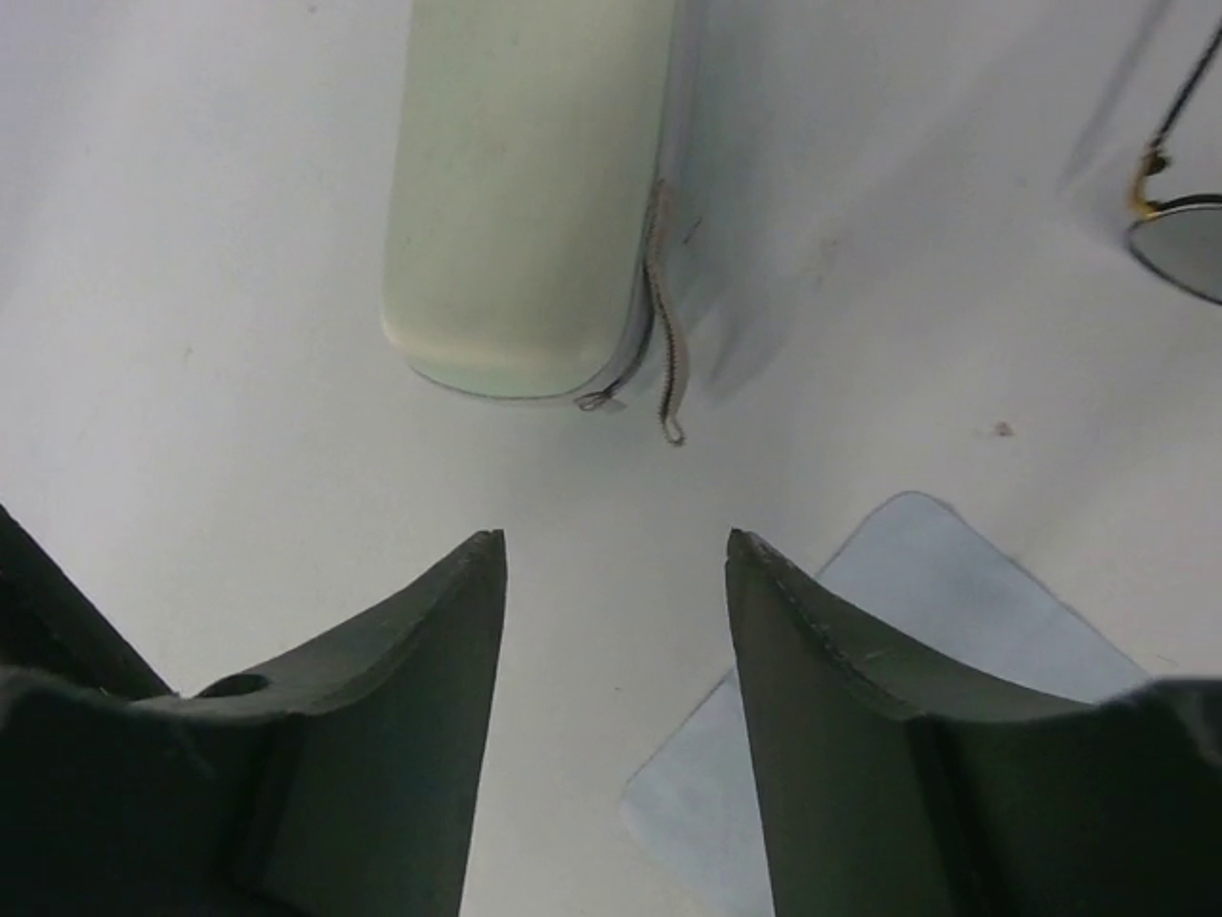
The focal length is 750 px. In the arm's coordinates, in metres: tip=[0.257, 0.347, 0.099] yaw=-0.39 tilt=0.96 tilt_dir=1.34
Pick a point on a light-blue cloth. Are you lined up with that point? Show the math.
Light-blue cloth: at (913, 564)
Where the gripper would land, going straight down: (676, 533)
Offset right in the picture ≈ 0.067 m
Offset up in the picture ≈ -0.009 m
Picture right, in the arm's axes = (cos(yaw), sin(yaw)) = (cos(-0.39), sin(-0.39)) = (0.925, -0.380)
Picture up, in the arm's axes = (-sin(yaw), cos(yaw)) = (0.380, 0.925)
Move = offset right × picture right + offset up × picture up = 0.067 × (0.925, -0.380) + (-0.009) × (0.380, 0.925) = (0.059, -0.034) m
New position = tip + move = (0.257, 0.347) + (0.059, -0.034) = (0.316, 0.313) m
Length of the move = √(0.059² + (-0.034)²) = 0.068 m
Lined up (within 0.02 m)? 0.068 ≥ 0.02, so no
